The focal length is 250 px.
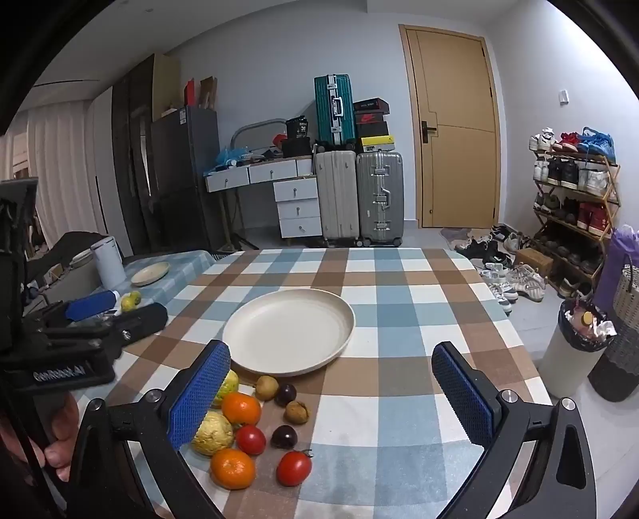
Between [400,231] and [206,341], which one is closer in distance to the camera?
[206,341]

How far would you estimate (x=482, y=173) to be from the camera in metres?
2.115

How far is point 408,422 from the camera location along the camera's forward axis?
218 millimetres

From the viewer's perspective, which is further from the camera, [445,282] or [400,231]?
[400,231]

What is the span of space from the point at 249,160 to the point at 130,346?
202.2 cm

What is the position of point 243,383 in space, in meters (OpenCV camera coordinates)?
(-0.115, 0.141, 0.285)

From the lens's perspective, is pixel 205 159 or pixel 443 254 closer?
pixel 443 254

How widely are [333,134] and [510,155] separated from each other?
1.871 metres

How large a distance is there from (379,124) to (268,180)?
104.6cm

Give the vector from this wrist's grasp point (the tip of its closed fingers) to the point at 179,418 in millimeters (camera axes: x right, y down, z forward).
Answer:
(-55, 15, -65)

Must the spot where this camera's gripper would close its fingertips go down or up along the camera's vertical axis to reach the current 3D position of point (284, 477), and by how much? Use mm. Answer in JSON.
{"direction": "down", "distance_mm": 140}

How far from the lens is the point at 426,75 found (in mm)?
1741

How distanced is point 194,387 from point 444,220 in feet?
9.119

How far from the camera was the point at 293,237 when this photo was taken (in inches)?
91.08

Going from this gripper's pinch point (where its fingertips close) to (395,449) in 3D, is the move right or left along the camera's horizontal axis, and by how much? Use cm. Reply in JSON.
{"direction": "right", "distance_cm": 6.3}

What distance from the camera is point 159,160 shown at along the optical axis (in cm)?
180.6

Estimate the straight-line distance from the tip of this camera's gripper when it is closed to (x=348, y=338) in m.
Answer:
0.196

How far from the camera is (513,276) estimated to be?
3.855 ft

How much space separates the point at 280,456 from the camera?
19.2 centimetres

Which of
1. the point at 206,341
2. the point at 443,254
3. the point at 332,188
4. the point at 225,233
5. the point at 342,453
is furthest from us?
the point at 225,233

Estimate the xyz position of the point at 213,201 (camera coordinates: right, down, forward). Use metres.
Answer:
(-1.154, -0.723, 2.123)

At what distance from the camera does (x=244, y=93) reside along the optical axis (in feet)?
6.435

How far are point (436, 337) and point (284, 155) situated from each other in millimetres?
1970

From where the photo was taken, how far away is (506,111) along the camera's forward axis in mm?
1647

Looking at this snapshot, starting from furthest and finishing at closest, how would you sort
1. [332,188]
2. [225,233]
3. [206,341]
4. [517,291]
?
[225,233] > [332,188] > [517,291] > [206,341]

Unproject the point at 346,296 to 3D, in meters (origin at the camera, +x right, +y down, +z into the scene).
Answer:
(0.030, 0.039, 0.466)

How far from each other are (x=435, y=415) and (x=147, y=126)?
3.063 m
